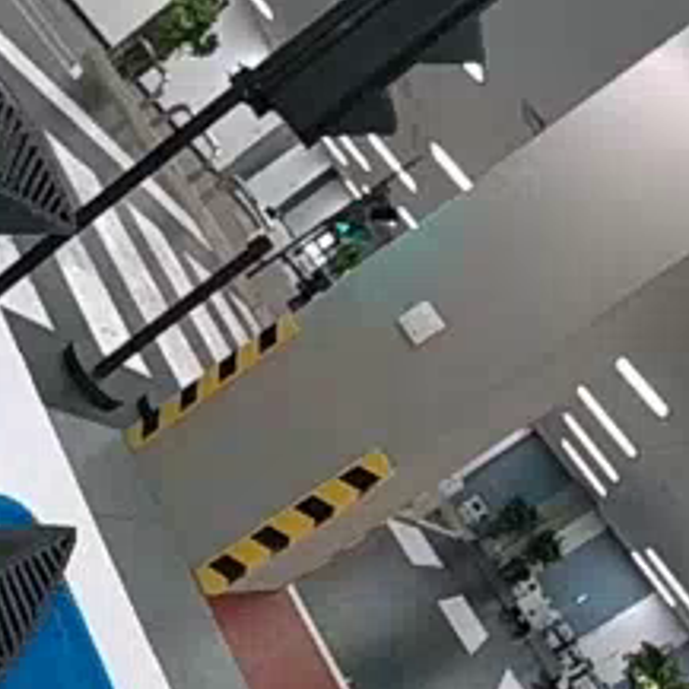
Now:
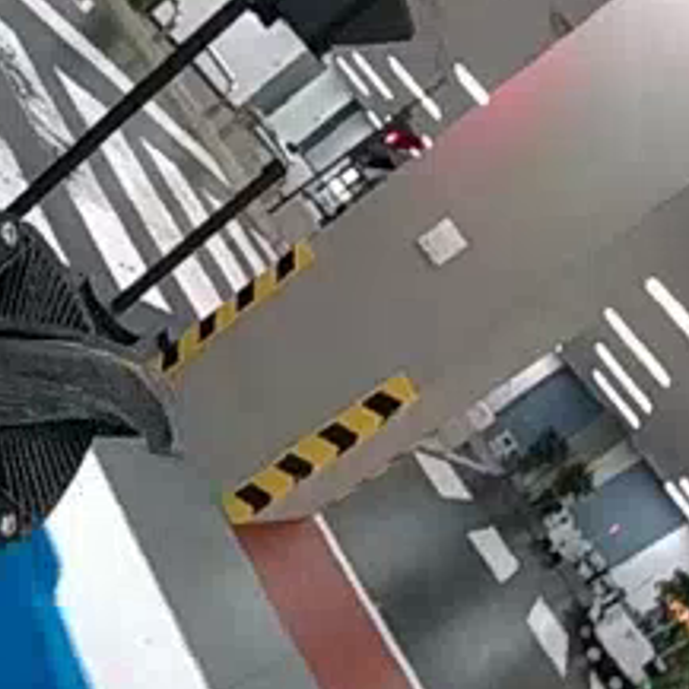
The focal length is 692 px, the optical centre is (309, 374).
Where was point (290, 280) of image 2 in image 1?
[272, 353]
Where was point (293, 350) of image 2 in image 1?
[274, 422]
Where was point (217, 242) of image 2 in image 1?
[201, 312]
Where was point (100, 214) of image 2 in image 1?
[84, 277]
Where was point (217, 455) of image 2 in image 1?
[193, 523]
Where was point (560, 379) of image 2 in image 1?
[528, 445]
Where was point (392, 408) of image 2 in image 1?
[369, 482]
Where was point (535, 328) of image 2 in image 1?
[510, 408]
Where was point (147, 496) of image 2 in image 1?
[124, 567]
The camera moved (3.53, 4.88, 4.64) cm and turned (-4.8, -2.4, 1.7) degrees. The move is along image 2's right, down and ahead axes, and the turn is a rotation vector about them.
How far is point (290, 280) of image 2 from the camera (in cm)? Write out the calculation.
Match in image 1: (272, 353)
Lens distortion: small
Corrected for the turn = (272, 353) rotated by (4.8, 2.4, -1.7) degrees = (299, 295)
Disparity in y = 295 - 280 = 15 px
Pixels from centre = 295 - 374 = -79 px
Depth = (focal length * move down - pixels from centre * move ahead) / disparity = (692 * 4.88 - (-79) * 4.64) / 15 = (3376.96 - (-366.56)) / 15 = 3743.52 / 15 = 249.6 cm
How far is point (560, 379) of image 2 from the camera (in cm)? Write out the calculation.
Match in image 1: (528, 445)
Lens distortion: small
Corrected for the turn = (528, 445) rotated by (4.8, 2.4, -1.7) degrees = (560, 380)
Disparity in y = 380 - 379 = 1 px, too small to triangulate
Depth ~ 1088.3 cm
